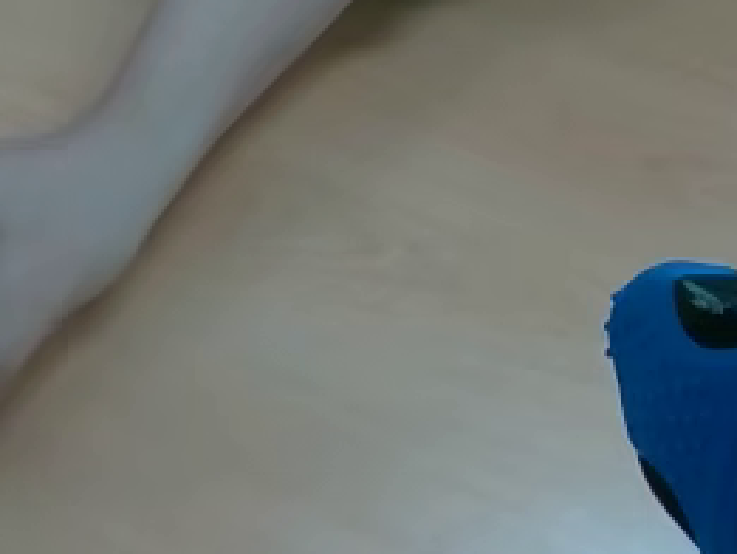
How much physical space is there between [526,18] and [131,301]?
0.26 m

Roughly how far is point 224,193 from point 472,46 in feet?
0.51

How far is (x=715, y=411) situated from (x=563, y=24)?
0.48 meters

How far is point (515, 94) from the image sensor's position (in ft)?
1.69

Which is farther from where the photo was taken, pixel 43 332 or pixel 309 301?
pixel 309 301

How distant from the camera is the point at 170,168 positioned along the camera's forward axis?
40.5 cm

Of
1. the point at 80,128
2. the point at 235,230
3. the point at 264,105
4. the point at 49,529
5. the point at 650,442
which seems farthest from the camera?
the point at 264,105

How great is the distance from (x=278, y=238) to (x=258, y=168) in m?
0.04

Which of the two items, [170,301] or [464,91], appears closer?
[170,301]

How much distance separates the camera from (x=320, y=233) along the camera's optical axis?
0.45 metres

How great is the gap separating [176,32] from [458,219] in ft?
0.45

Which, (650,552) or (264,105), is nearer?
(650,552)

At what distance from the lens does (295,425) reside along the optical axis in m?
0.39

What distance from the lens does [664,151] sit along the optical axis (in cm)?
50.4

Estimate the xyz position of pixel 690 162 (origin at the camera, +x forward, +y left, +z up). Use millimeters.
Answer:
(500, -140, 50)

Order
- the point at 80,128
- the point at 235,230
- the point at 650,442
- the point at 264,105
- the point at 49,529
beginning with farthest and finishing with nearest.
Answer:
the point at 264,105 → the point at 235,230 → the point at 80,128 → the point at 49,529 → the point at 650,442

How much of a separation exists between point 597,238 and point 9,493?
25.2 centimetres

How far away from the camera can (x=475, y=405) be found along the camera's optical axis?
40.2 centimetres

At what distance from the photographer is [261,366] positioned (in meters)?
0.40

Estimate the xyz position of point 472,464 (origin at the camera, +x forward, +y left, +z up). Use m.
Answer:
(0.386, -0.035, -0.065)

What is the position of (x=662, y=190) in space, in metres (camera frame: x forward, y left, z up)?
(0.487, -0.125, 0.037)

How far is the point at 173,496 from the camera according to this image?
36.4 cm

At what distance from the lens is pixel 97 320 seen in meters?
0.41
